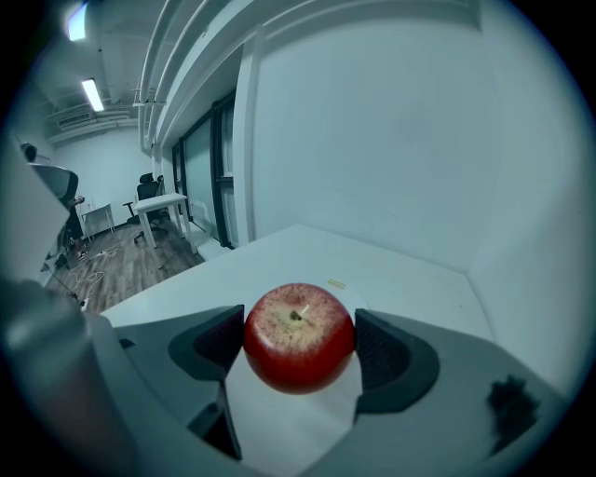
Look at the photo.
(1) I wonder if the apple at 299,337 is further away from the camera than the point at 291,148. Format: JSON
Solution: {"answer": false}
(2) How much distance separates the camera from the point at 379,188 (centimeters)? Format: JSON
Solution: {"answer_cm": 36.2}
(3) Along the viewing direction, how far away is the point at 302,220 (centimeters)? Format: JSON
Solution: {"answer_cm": 56.1}
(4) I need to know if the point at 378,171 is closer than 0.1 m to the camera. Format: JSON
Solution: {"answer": false}
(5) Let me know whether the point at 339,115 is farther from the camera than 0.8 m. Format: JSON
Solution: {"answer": false}
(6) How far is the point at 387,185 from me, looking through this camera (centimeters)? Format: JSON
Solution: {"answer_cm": 34.6}
